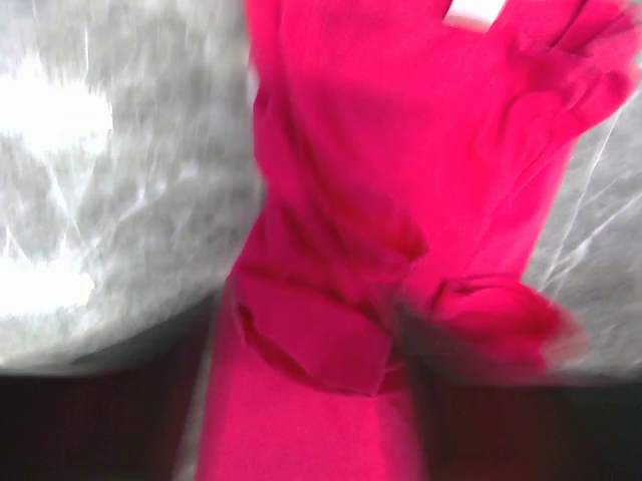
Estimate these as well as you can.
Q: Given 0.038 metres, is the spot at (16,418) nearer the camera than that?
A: no
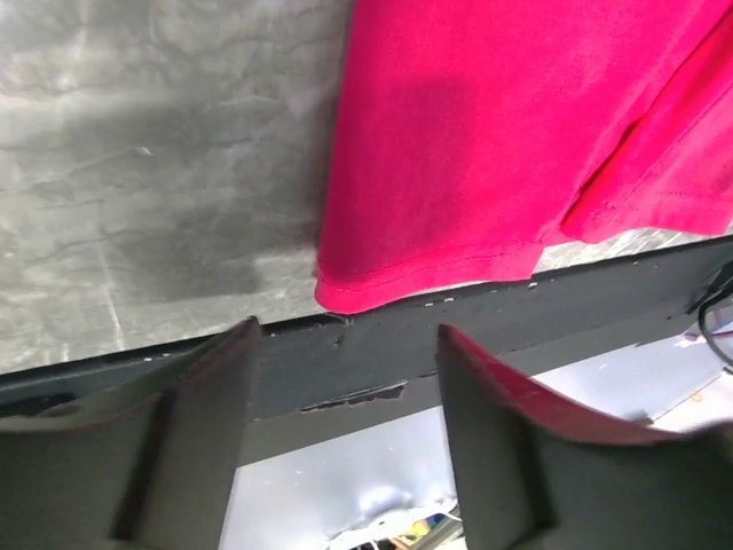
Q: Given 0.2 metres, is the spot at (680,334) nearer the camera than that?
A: no
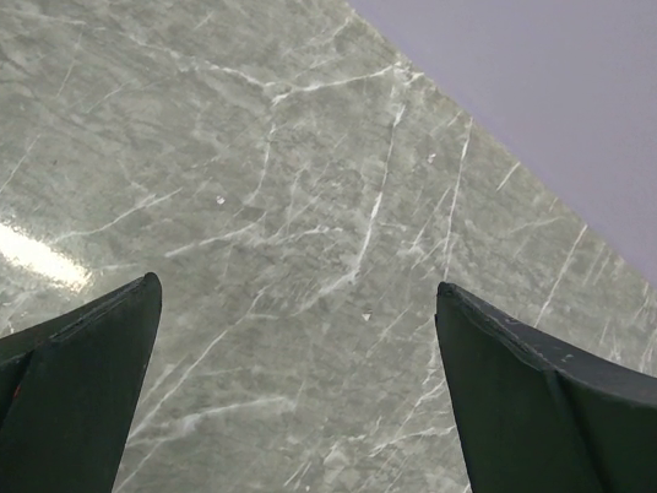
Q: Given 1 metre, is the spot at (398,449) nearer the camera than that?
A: yes
